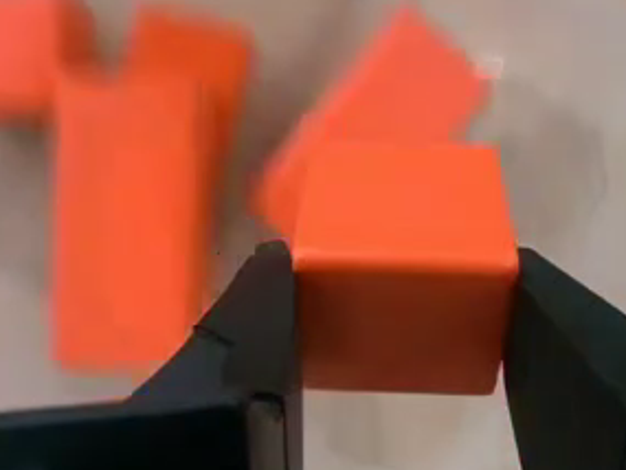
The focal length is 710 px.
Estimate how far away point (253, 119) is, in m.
0.198
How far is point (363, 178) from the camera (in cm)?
10.8
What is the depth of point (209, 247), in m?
0.186
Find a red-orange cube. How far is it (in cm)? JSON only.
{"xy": [400, 266], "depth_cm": 9.3}
